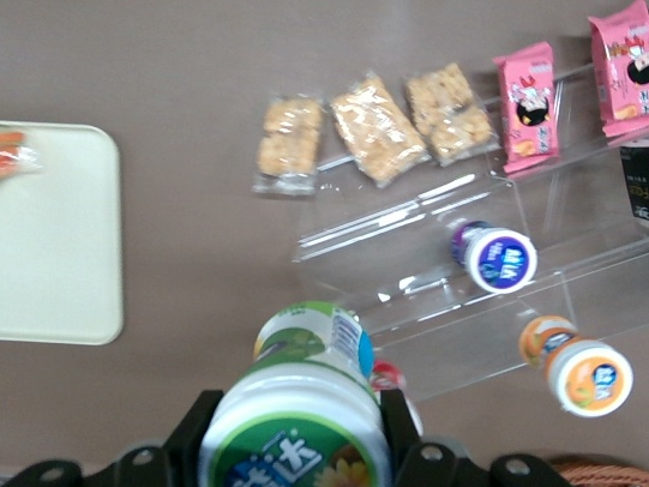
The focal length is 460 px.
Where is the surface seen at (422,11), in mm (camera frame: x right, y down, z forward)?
(111, -261, 516)

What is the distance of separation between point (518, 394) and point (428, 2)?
0.484 m

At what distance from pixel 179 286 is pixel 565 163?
46.6 centimetres

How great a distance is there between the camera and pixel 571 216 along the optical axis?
54.3cm

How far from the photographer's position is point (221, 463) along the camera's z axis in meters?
0.120

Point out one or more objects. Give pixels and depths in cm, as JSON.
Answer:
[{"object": "green gum", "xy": [298, 456], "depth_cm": 11.9}]

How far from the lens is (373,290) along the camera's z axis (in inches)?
22.16

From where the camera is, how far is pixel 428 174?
54.0cm

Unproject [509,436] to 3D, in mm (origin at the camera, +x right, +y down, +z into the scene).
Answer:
(240, 250, 589)

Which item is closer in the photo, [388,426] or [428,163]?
[388,426]

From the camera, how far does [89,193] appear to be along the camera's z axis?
1.832 ft

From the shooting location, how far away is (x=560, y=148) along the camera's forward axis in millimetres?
531

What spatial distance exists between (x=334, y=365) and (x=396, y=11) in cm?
48.9

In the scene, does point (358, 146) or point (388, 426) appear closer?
point (388, 426)

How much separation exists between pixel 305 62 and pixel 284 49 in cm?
2.7

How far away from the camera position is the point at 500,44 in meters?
0.518

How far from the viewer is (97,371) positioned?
23.38 inches

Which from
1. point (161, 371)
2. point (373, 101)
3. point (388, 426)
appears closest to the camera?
point (388, 426)
